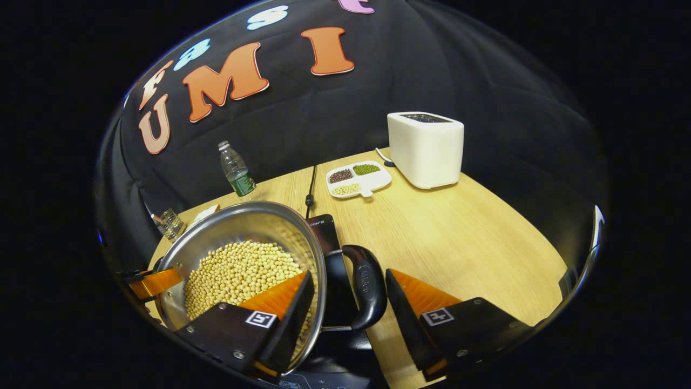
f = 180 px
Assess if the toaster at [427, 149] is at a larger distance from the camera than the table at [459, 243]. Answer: yes
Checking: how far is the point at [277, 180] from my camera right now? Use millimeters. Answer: 570mm
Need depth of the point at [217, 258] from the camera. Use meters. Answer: 0.217m
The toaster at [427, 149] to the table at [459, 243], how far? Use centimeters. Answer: 19.4cm
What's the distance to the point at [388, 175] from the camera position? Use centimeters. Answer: 41.1cm
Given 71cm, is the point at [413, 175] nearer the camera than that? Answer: yes
